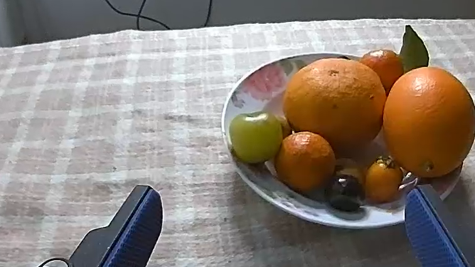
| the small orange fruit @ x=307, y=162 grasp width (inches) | 1.4 |
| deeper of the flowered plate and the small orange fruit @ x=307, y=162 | flowered plate |
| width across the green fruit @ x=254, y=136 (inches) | 1.3 |
